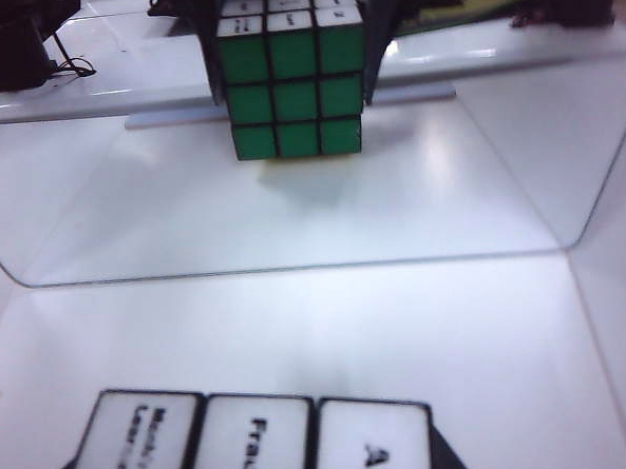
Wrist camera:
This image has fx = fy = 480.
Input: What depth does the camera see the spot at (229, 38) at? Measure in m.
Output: around 0.178 m
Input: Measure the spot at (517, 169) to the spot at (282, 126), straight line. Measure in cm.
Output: around 9.5 cm
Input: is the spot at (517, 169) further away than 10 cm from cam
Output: yes
